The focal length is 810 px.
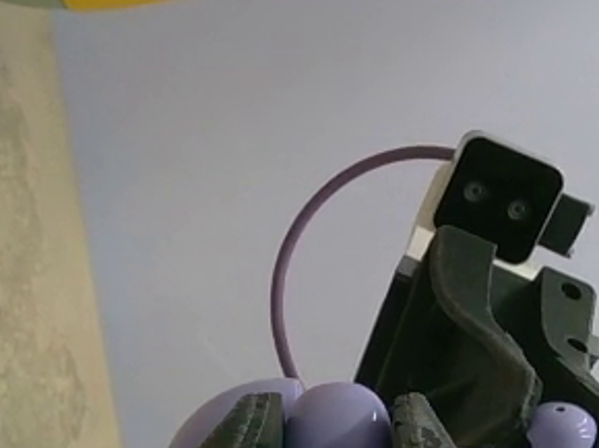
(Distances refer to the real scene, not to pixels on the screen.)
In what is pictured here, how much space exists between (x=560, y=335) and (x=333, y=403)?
12.6cm

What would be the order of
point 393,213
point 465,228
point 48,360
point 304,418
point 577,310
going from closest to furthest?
point 304,418, point 577,310, point 465,228, point 48,360, point 393,213

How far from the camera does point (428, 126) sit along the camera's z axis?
775 millimetres

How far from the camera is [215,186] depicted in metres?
0.775

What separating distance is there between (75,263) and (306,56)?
284 mm

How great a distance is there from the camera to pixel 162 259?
0.774 meters

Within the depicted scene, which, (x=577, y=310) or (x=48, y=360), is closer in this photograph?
(x=577, y=310)

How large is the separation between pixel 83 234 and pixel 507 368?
24.14 inches

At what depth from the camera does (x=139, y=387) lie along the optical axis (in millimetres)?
774

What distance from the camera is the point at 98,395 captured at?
2.330 ft

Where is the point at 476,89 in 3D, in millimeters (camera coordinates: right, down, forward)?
(172, -130, 776)

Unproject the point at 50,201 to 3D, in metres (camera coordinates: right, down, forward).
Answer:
(-0.200, -0.017, 0.676)

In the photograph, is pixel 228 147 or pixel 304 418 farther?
pixel 228 147

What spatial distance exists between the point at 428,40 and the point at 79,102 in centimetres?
33.3

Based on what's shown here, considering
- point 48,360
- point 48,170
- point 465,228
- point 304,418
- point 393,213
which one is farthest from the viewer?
point 393,213

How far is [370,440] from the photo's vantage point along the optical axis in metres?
0.138

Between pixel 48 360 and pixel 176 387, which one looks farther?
pixel 176 387

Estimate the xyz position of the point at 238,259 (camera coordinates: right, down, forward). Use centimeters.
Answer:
(-5.7, 3.4, 77.4)

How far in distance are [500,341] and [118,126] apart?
2.063ft

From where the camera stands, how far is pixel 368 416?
14.1 cm

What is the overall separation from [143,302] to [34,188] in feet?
0.574

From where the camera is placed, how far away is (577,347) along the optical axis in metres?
0.243

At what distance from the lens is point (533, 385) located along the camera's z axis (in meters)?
0.169
